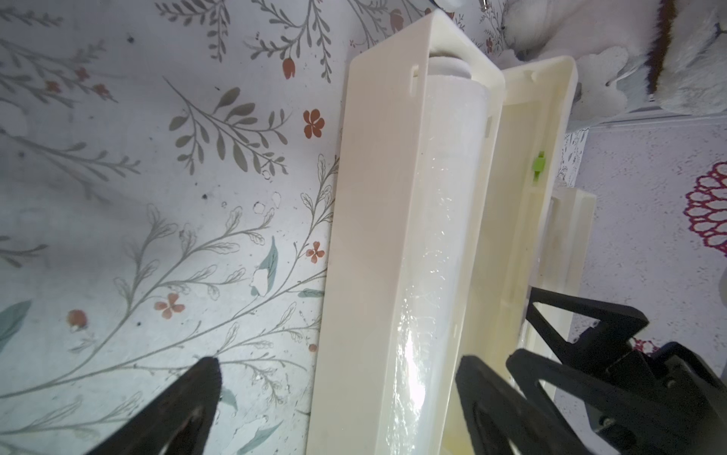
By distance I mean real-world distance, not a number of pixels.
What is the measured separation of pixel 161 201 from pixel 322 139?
96 mm

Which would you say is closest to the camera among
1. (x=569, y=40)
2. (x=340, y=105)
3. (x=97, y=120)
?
(x=97, y=120)

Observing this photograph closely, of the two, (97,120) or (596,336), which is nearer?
(97,120)

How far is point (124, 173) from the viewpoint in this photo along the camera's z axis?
11.1 cm

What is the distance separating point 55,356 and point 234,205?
3.61 inches

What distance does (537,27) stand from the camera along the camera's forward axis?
0.265 metres

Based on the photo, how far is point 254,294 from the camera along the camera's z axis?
0.512ft

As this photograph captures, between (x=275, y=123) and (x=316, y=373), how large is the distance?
0.166 m

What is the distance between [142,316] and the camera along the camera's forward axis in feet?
0.401

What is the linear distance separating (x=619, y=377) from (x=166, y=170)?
1.028 feet

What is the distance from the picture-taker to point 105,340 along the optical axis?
114 millimetres

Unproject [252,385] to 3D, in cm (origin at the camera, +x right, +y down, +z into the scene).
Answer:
(-6.0, 9.7, 16.5)

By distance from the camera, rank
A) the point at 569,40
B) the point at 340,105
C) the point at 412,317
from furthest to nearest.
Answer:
1. the point at 569,40
2. the point at 340,105
3. the point at 412,317

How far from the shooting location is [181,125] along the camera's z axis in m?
0.121

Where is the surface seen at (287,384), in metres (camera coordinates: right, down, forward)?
(-0.042, 0.107, 0.182)

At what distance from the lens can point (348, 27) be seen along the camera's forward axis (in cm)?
16.9

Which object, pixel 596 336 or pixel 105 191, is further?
pixel 596 336

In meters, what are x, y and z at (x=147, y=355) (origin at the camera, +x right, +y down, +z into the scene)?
(-0.098, 0.061, 0.126)

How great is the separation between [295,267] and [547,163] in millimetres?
195

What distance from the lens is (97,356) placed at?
11.3 cm

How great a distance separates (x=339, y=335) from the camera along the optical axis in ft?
0.553

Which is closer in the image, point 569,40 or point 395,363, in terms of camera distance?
point 395,363

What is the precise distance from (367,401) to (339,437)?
0.147 ft
